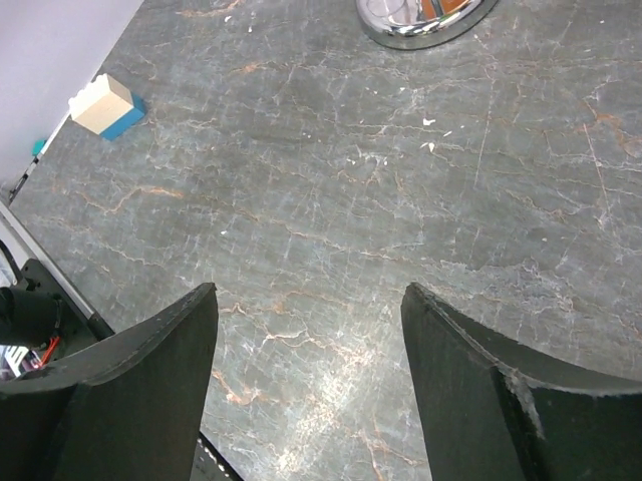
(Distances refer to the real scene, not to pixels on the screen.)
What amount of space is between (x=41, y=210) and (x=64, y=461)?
0.639 meters

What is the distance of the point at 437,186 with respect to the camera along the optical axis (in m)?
0.371

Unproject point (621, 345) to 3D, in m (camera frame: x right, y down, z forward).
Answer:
(0.199, 0.070, 0.289)

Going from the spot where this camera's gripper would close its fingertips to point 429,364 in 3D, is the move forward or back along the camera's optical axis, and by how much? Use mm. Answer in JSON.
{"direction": "back", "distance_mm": 35}

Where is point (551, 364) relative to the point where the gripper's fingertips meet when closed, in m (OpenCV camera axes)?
(0.047, 0.006, -0.069)

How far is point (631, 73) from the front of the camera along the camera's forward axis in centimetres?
33.4

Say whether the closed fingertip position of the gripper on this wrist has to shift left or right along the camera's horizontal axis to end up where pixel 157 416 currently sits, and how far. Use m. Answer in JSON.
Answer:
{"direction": "left", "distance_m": 0.030}

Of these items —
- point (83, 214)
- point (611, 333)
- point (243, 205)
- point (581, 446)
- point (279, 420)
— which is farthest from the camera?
point (83, 214)

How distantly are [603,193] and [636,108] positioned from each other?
7.1 centimetres

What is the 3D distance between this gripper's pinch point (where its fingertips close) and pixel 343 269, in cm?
23.6

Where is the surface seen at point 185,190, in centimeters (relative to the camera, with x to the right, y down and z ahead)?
(-15.4, -5.6, 48.9)

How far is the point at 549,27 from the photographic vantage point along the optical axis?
371 millimetres

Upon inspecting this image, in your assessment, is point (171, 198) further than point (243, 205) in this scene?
Yes

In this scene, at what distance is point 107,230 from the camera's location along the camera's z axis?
52.3cm

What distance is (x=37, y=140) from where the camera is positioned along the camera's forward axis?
27.34 inches

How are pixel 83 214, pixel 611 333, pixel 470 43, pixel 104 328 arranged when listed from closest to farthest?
pixel 611 333 < pixel 470 43 < pixel 104 328 < pixel 83 214

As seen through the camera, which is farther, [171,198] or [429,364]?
[171,198]

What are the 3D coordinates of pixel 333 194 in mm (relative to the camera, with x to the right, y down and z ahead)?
(12, -43, 410)

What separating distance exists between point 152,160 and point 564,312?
1.513 ft

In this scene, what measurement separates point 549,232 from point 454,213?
71 mm

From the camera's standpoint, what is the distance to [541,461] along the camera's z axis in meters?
0.063

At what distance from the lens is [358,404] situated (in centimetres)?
34.6

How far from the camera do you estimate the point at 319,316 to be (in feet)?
1.249

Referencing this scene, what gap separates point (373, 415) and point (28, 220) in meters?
0.544

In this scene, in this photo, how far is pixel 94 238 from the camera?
0.528m

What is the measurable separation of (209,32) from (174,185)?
212 millimetres

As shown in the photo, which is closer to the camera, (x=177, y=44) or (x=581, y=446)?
(x=581, y=446)
